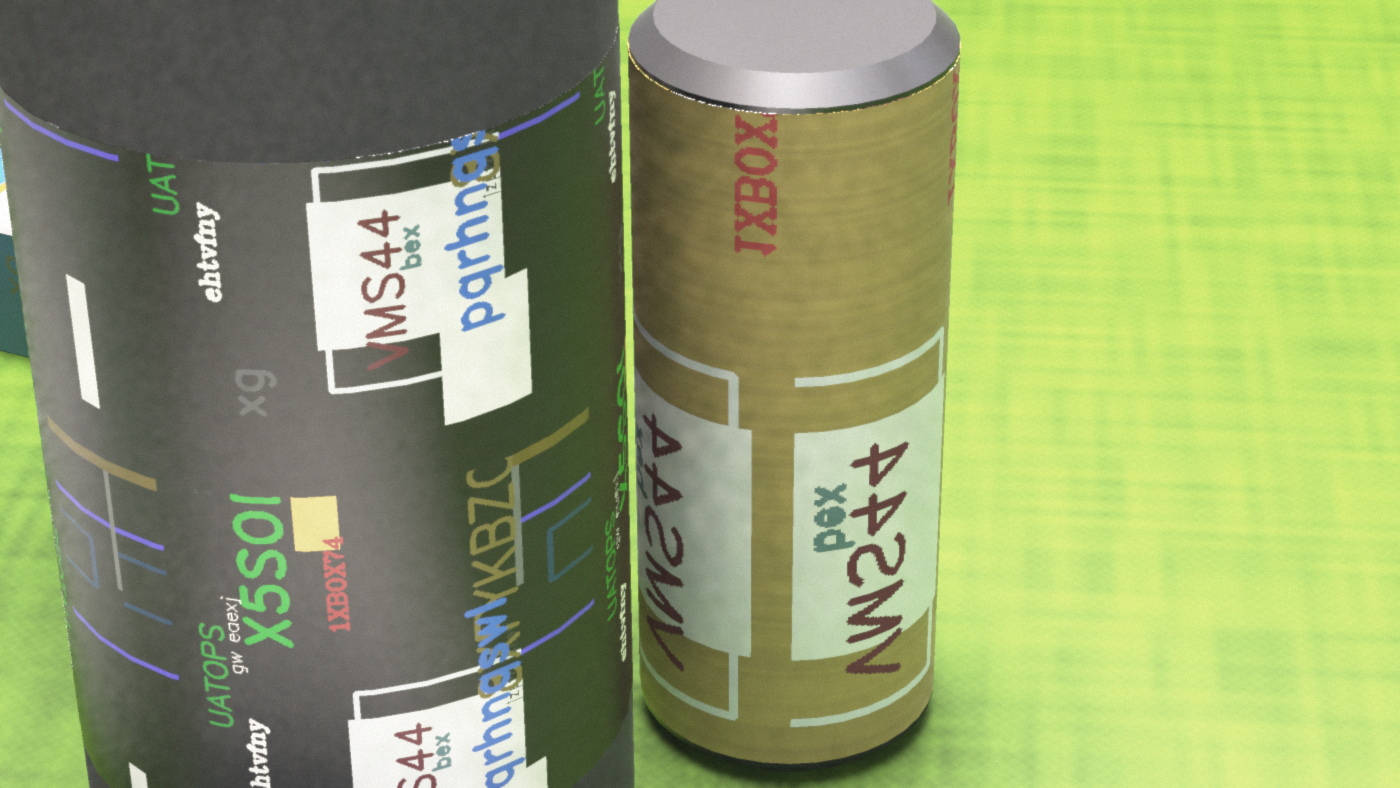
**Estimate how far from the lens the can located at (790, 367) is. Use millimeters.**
About 479mm.

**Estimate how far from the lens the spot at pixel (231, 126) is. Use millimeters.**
About 383mm.

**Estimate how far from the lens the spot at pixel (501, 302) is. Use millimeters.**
About 407mm.

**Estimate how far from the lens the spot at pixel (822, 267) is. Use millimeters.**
About 470mm.

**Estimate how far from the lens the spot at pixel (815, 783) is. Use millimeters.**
About 523mm.

